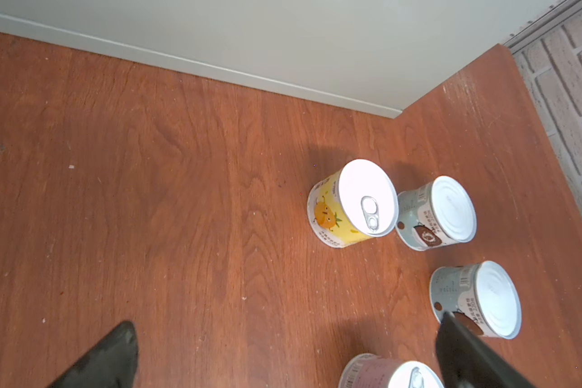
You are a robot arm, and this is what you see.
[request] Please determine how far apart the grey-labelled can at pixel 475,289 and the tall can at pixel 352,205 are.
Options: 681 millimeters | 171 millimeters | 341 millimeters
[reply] 171 millimeters
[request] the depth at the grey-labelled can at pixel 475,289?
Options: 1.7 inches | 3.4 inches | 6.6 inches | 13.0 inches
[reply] 13.0 inches
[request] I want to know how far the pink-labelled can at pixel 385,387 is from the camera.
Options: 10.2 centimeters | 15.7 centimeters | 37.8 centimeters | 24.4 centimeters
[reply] 24.4 centimeters
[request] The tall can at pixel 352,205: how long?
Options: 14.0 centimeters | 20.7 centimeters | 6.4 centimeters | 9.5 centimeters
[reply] 9.5 centimeters
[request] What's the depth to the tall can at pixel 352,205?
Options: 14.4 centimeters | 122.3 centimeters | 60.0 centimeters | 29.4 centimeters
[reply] 29.4 centimeters
